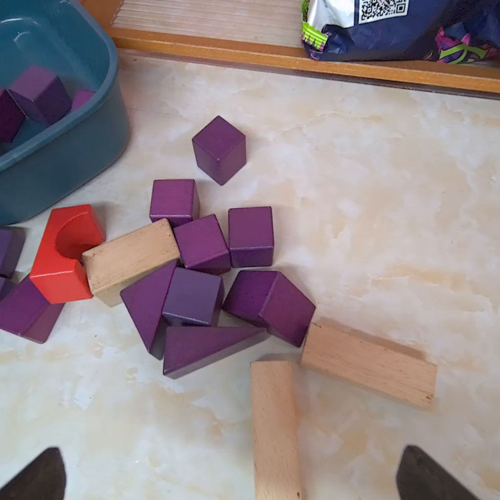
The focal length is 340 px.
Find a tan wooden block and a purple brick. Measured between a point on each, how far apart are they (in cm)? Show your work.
Tan wooden block: pixel (373, 363), depth ~ 20.2 cm
Purple brick: pixel (264, 301), depth ~ 20.6 cm
Gap in the image plane ~ 7.2 cm
Depth gap = 20.6 - 20.2 = 0.4 cm
Total distance = sqrt(gap in the image plane**2 + depth gap**2) = sqrt(7.2**2 + 0.4**2) = 7.2 cm
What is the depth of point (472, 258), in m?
0.239
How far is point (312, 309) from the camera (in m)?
0.228
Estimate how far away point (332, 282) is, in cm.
23.7
